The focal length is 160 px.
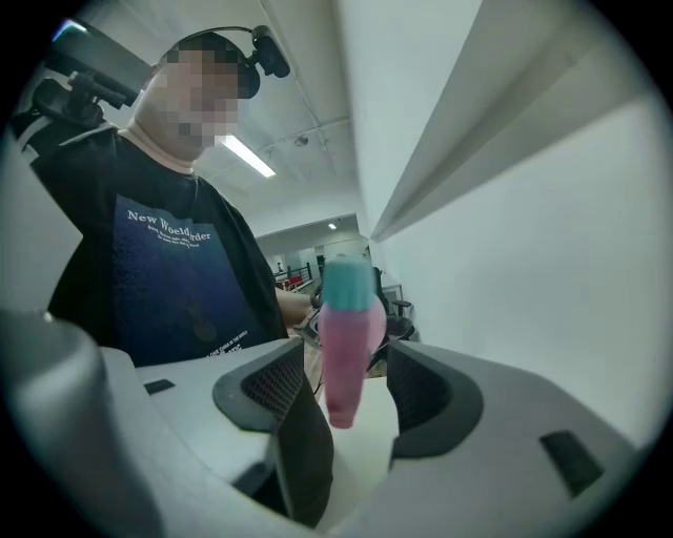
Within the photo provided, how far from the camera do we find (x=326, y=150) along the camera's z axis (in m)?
2.41

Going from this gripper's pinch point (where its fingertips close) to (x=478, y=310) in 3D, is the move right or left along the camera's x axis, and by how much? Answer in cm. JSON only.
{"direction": "right", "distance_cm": 51.7}

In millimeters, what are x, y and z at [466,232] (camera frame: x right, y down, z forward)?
(465, -123, 491)

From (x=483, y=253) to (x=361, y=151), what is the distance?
1.73m

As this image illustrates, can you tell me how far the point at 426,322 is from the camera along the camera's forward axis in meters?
1.06

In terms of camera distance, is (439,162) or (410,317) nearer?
(439,162)

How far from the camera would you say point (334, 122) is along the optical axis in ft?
5.90

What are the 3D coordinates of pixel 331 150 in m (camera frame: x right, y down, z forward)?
(-0.158, -2.085, 2.498)

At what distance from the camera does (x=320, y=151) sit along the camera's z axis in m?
2.69

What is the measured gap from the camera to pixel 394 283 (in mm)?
1894

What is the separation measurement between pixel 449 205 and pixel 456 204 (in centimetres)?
5.4

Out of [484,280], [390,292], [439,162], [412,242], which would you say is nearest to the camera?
[484,280]

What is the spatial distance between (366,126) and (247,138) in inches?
81.02

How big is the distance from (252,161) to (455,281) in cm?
277.1

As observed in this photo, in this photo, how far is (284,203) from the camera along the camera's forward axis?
3.67 metres

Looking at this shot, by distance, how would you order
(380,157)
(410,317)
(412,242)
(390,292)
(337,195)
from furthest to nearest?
(337,195) → (390,292) → (410,317) → (412,242) → (380,157)

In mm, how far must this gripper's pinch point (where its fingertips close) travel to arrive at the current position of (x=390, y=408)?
448

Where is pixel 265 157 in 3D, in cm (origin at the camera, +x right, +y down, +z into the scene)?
(-131.2, -190.7, 230.4)

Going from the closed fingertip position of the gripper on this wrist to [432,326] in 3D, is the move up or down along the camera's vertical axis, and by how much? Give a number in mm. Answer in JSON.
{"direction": "down", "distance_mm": 356}

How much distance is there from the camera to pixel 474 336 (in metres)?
0.49

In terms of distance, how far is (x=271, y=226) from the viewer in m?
3.75

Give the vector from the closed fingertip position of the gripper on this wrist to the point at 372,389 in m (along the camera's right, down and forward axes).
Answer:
(0.112, 0.350, 0.329)

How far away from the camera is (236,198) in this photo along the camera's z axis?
3.55 metres

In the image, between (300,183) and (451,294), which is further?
(300,183)

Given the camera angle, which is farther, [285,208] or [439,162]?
[285,208]

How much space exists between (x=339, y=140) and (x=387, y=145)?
221.3cm

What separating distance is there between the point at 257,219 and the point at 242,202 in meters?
0.74
